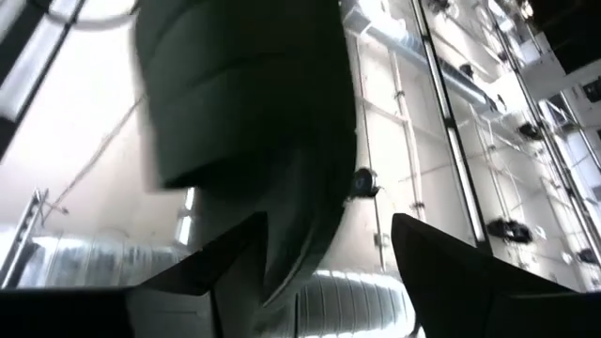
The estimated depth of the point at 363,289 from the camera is 1.98 m.
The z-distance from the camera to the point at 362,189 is 2.75 m.
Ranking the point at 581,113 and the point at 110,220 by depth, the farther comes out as the point at 581,113.
